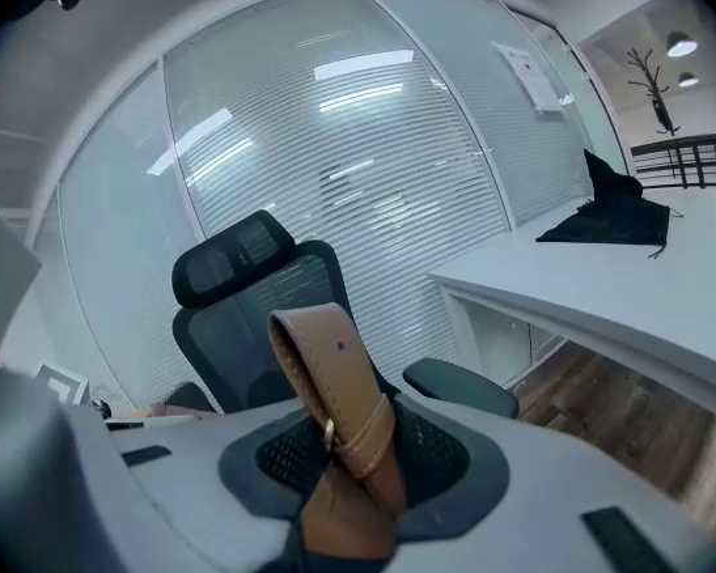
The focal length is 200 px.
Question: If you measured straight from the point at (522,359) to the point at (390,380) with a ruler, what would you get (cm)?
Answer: 71.0cm.

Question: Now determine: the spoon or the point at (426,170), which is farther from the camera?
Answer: No spoon in view.

